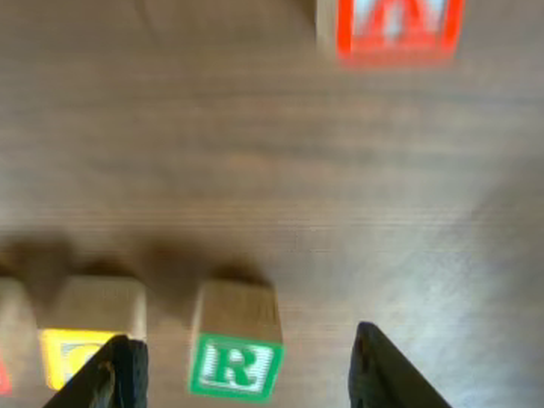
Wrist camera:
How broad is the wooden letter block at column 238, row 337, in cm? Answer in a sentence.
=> The true width of the wooden letter block at column 238, row 337 is 3.0 cm.
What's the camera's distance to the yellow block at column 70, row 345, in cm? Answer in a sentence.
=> The yellow block at column 70, row 345 lies at roughly 16.1 cm from the camera.
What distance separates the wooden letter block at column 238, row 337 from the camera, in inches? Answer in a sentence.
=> In this image, the depth of the wooden letter block at column 238, row 337 is roughly 6.4 in.
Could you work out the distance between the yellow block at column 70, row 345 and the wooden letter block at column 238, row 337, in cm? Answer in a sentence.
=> Going straight from the yellow block at column 70, row 345 to the wooden letter block at column 238, row 337 covers 5.5 cm.
